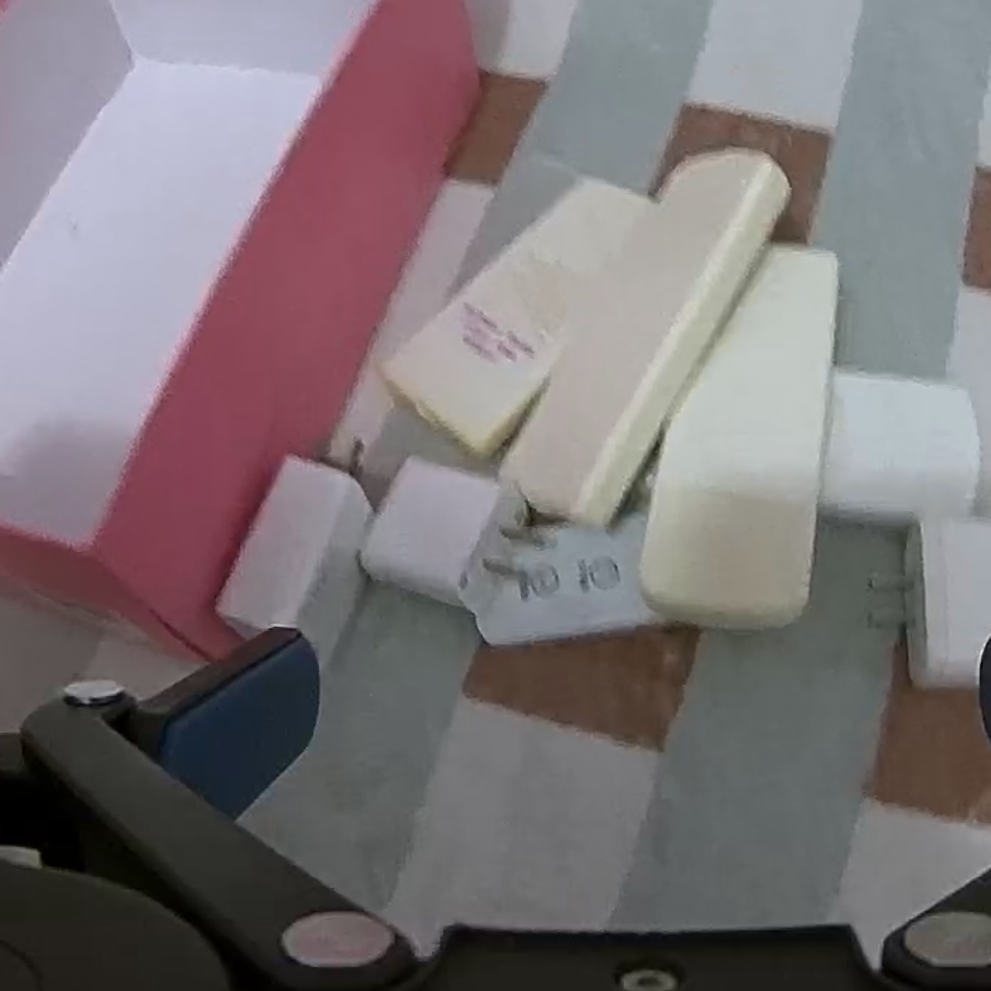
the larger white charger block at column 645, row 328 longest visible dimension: 14 cm
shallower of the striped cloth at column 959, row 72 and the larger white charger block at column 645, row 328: the larger white charger block
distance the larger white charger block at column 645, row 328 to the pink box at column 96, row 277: 25 cm
